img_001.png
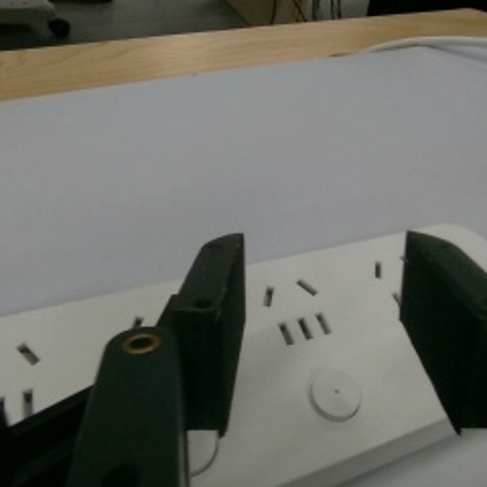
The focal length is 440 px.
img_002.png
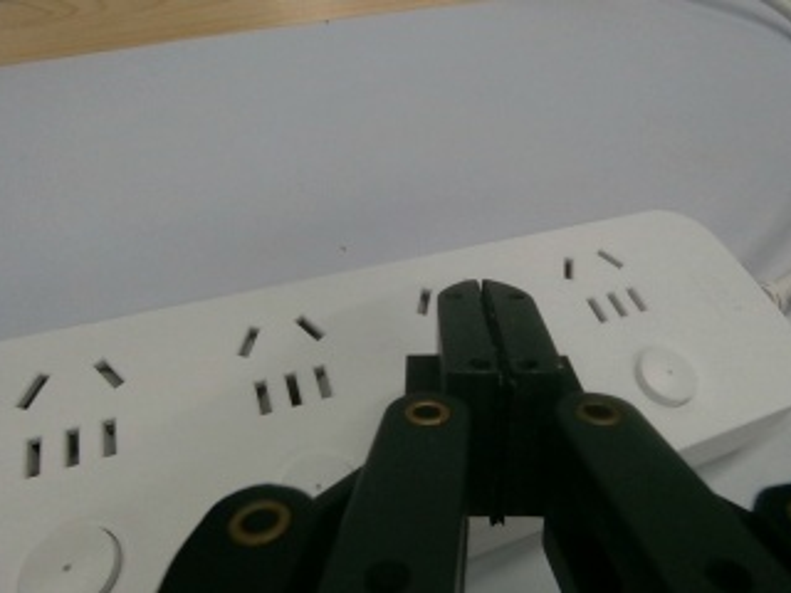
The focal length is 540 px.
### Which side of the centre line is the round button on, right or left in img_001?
right

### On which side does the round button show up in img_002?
right

